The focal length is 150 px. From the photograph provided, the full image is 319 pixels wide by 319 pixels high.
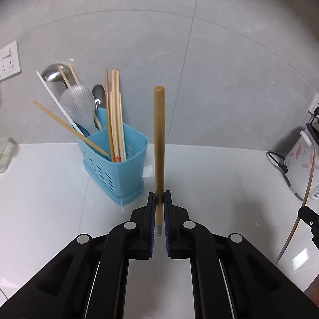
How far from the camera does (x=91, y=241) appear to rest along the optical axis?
63 millimetres

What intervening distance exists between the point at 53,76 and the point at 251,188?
542mm

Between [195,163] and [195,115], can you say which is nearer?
[195,115]

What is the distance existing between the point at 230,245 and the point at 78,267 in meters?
0.07

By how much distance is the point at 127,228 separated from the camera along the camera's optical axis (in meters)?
0.07

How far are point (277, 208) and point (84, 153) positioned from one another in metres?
0.53

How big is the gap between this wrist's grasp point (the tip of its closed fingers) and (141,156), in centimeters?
10.8

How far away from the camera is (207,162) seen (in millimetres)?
412

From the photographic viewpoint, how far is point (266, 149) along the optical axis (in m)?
0.49

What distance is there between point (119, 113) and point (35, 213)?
29.0 cm

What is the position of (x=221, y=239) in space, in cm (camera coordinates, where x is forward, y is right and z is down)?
(6.9, 3.4, 4.4)

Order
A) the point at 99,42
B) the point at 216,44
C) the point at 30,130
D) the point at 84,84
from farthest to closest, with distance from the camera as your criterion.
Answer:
1. the point at 30,130
2. the point at 84,84
3. the point at 216,44
4. the point at 99,42

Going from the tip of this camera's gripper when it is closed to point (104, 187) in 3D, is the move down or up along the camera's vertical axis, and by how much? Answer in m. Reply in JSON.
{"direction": "down", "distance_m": 0.023}

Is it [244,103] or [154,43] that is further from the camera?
[244,103]

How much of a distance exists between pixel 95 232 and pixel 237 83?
0.45m

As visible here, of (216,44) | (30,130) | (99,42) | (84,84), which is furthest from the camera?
(30,130)

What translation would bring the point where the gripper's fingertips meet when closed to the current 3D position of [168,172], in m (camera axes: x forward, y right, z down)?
(0.241, 0.025, -0.005)

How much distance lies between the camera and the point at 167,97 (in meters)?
0.32

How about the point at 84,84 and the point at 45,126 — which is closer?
the point at 84,84

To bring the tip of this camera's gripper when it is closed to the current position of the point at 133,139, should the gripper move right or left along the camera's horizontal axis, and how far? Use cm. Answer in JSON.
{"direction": "left", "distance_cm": 4.5}

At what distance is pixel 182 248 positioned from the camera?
6.5 centimetres

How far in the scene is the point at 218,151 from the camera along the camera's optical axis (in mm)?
449

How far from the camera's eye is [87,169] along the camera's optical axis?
322 mm

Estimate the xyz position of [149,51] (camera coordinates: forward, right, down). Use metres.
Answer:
(0.241, -0.019, -0.210)

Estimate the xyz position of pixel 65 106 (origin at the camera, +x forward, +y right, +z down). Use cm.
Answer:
(22.3, -17.0, -9.7)

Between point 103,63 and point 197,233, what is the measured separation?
32.0 cm

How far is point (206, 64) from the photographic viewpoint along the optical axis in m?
0.26
